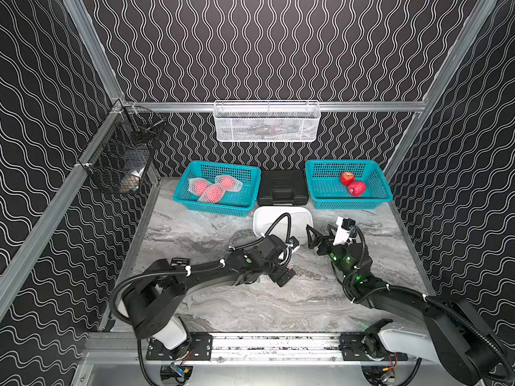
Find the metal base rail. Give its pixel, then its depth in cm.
(350, 354), 74.5 cm
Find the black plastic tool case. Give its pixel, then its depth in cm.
(277, 188), 111.4 cm
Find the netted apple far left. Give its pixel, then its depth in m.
(197, 185), 1.099 m
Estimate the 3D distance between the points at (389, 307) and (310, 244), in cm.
27.4
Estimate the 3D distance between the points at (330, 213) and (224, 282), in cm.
67.6
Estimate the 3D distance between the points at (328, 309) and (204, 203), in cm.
64.9
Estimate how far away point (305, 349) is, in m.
0.77
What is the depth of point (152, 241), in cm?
100.8
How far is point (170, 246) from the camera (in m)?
0.99
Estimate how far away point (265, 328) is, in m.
0.80
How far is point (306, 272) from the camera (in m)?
0.92
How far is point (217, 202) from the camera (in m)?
1.11
